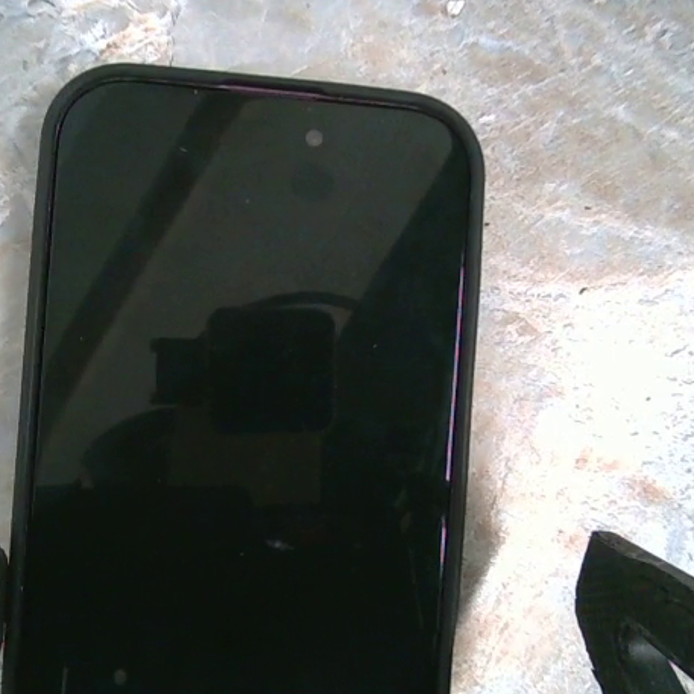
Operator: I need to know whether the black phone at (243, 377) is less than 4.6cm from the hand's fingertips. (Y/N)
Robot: Y
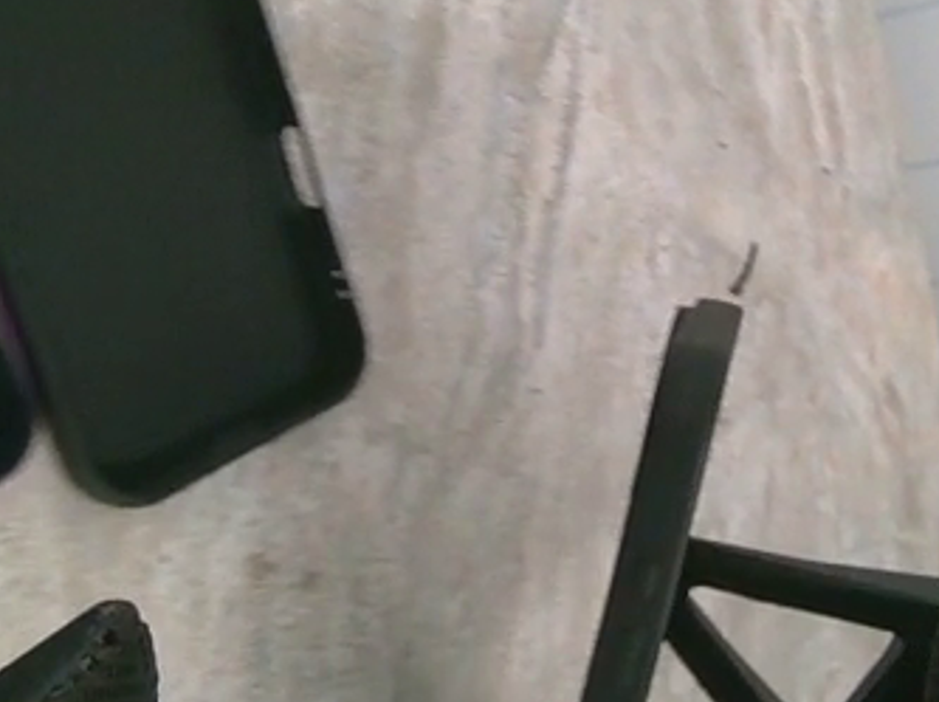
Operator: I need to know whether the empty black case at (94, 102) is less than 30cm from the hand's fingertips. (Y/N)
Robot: Y
